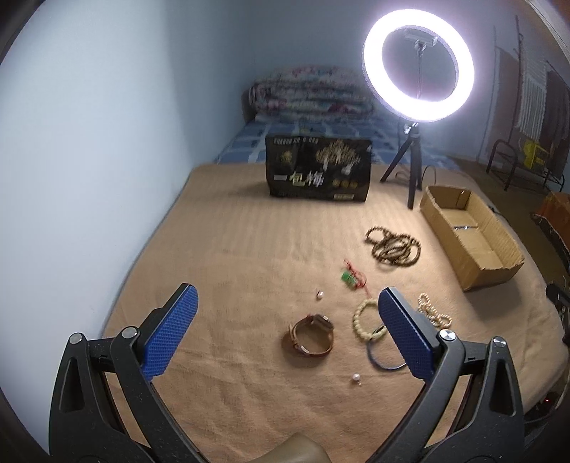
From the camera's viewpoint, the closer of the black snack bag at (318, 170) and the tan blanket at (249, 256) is the tan blanket.
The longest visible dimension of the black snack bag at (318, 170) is 23.5 cm.
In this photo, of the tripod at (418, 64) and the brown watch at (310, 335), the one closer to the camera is the brown watch.
